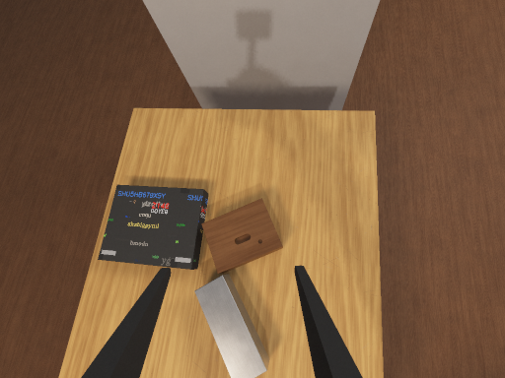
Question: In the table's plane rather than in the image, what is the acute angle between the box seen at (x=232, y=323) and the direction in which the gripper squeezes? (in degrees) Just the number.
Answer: 62

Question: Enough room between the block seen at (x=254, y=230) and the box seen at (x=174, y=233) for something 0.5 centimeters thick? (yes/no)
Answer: yes

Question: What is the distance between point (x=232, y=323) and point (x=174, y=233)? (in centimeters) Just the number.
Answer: 16.8

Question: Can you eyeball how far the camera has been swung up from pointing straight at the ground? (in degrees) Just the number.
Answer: 19

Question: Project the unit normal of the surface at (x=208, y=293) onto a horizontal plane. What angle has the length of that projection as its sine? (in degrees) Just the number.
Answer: 0

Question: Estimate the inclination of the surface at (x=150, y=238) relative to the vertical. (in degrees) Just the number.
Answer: 90

